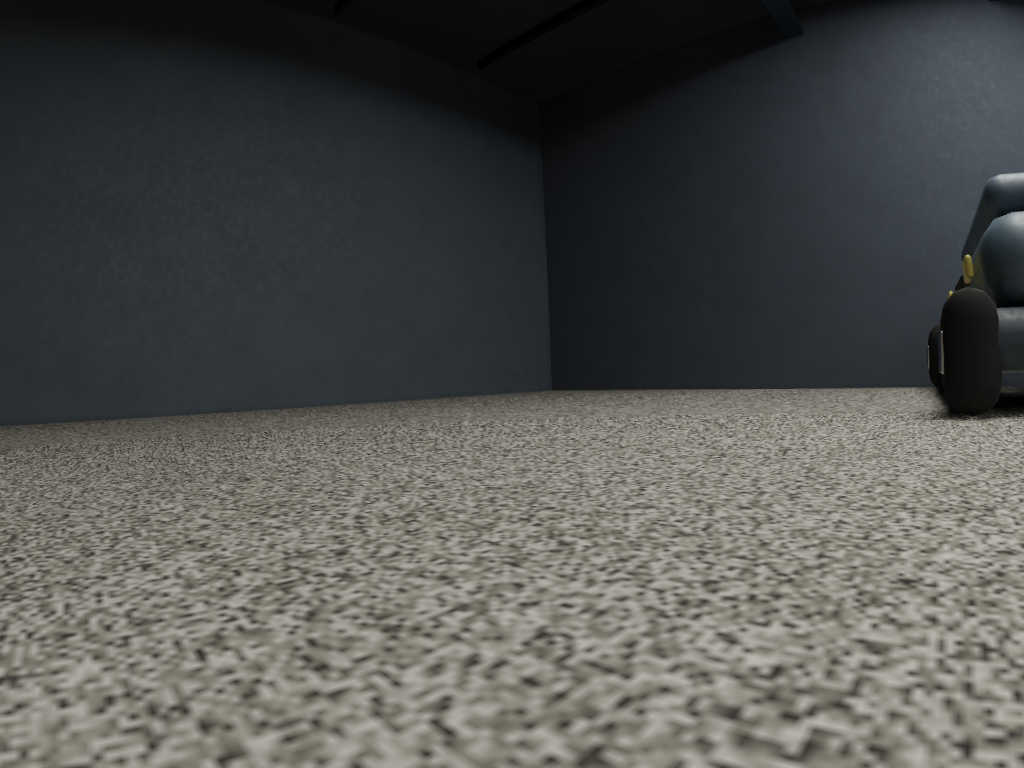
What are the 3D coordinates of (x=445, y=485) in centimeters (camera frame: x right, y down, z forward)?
(-14.1, 21.6, 106.9)

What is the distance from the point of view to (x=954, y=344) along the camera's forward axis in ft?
4.956

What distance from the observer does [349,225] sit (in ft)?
15.563

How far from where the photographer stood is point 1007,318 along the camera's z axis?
135.7 centimetres

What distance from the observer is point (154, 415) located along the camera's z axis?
3.435m

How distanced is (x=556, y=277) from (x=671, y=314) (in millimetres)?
1794

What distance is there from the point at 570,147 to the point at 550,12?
205.8cm

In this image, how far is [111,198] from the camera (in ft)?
10.127

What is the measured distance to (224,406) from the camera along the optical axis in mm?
3881

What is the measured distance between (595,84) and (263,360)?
213.49 inches

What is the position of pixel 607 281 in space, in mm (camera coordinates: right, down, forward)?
(1177, -1263, 6162)

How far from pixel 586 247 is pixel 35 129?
6181 millimetres

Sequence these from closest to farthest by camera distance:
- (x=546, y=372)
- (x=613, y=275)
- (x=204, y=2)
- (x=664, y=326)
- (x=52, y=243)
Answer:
(x=52, y=243)
(x=204, y=2)
(x=664, y=326)
(x=613, y=275)
(x=546, y=372)

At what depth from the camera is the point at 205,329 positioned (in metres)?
3.759

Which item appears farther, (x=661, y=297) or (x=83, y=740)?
(x=661, y=297)

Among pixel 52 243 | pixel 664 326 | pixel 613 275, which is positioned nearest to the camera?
pixel 52 243

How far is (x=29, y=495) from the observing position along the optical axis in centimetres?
78.1

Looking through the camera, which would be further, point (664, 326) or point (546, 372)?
point (546, 372)

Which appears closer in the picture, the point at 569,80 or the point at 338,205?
the point at 338,205

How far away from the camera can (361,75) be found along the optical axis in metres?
4.739

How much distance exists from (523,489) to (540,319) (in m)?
5.825

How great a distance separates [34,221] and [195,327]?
172.4cm

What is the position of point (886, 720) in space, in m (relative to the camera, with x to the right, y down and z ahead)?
(0.242, 0.218, 0.218)
